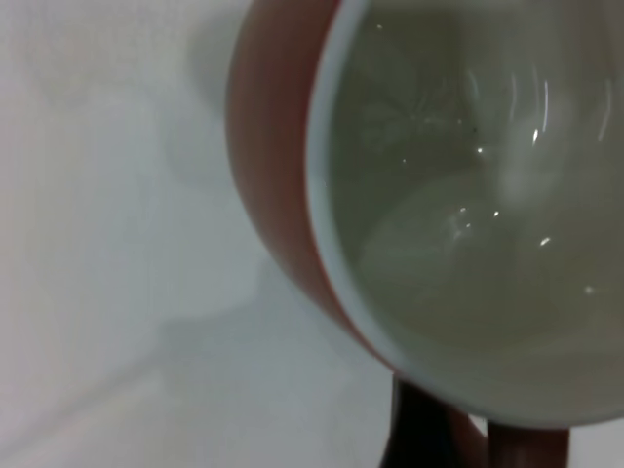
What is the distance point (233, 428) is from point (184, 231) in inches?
2.48

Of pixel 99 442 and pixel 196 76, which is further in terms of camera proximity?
pixel 99 442

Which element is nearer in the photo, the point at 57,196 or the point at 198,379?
the point at 57,196

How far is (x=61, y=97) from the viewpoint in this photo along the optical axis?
145 mm

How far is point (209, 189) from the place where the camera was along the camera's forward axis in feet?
0.52

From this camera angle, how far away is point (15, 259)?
154mm

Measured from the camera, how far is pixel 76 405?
0.552ft

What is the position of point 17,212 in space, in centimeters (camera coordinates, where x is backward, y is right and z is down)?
(-15.1, -7.3, -0.7)

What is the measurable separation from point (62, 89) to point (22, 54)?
0.01m

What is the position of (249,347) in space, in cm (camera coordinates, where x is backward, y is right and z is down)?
(-17.2, -1.7, 3.2)

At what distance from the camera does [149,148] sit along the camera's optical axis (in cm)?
15.2

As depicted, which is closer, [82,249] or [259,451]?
[82,249]

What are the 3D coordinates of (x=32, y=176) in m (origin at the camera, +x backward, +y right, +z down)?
(-0.149, -0.068, -0.015)

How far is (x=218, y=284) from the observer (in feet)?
0.54

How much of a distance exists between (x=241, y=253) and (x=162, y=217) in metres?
0.02

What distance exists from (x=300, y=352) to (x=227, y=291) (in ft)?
0.10

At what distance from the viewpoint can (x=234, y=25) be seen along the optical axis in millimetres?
147

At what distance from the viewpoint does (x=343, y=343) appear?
6.98 inches

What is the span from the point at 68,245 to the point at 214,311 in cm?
4.2

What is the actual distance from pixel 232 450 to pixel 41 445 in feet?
0.18

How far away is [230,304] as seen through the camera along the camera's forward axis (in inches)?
6.60
